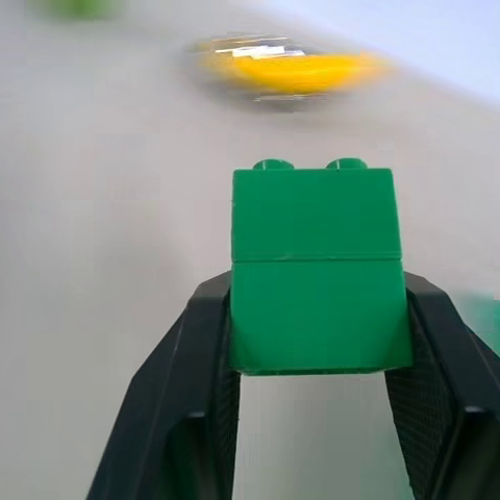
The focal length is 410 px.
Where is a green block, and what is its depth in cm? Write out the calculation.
Position in the image: (320, 302)
Edge pixels: (317, 170), (321, 372)
Span in pixels = sqrt((321 - 317)^2 + (372 - 170)^2) = 202 px
Physical span ≈ 3.9 cm
Distance from the camera = focal length * physical span / span in pixels = 410 * 3.9 / 202 = 7.9 cm
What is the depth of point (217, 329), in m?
0.069
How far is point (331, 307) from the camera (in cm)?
7.5
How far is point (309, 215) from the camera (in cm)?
8.1
